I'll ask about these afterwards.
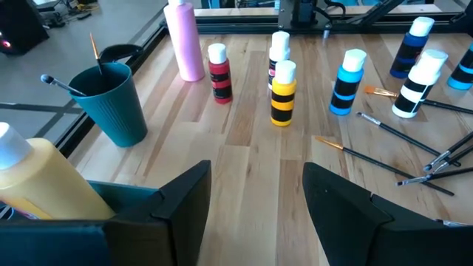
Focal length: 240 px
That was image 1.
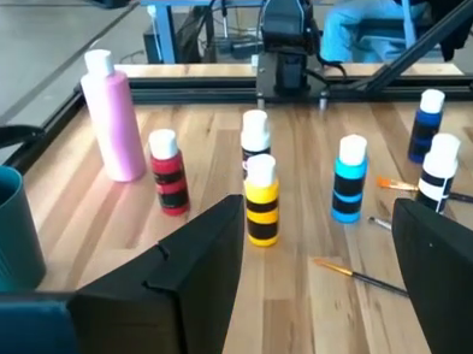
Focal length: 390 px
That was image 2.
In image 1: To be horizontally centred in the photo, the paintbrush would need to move left.
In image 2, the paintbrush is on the right.
